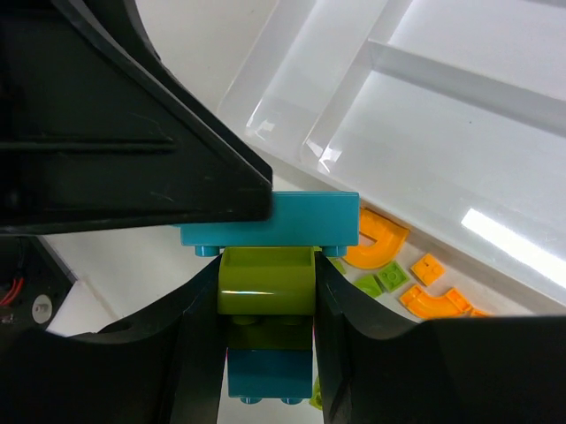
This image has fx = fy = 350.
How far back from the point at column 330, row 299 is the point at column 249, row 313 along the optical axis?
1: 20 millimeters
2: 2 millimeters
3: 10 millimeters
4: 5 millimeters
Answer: 1
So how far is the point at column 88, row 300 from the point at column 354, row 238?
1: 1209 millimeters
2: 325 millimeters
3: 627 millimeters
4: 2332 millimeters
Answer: 2
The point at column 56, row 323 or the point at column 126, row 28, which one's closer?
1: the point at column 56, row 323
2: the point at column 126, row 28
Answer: 2
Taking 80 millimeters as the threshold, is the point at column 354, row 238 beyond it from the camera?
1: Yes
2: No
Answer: 1
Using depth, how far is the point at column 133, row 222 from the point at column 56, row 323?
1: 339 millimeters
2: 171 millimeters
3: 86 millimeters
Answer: 1
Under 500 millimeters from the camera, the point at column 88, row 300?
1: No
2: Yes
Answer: 2
